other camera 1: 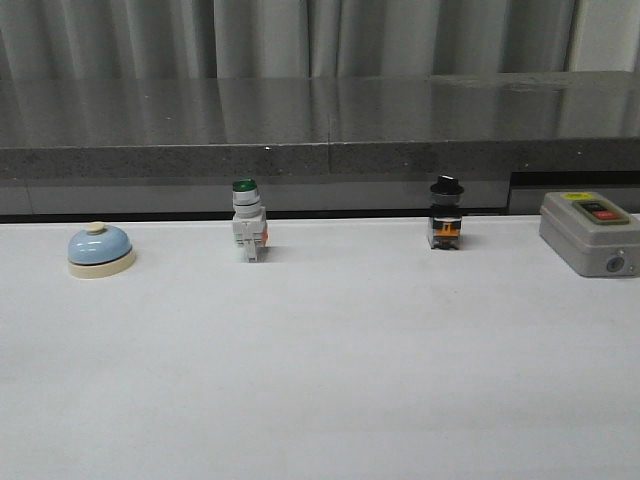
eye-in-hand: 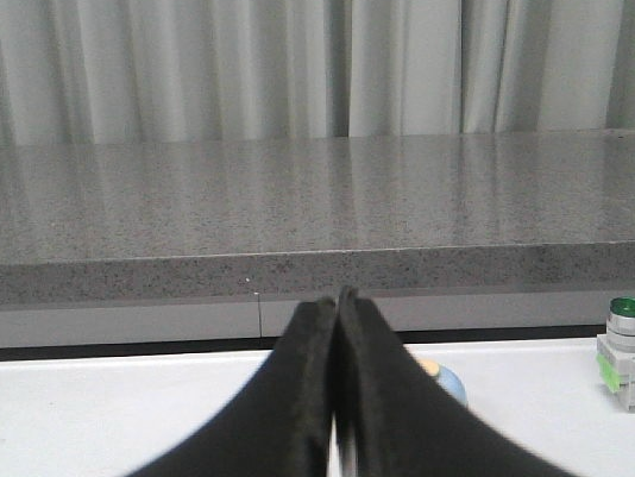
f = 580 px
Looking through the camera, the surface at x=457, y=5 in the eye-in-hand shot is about 1053 millimeters away.
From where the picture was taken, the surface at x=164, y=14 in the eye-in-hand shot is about 1070 millimeters away.
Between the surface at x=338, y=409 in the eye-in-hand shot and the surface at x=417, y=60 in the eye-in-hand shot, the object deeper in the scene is the surface at x=417, y=60 in the eye-in-hand shot.
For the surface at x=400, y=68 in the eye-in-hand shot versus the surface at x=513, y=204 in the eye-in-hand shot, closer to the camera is the surface at x=513, y=204 in the eye-in-hand shot.
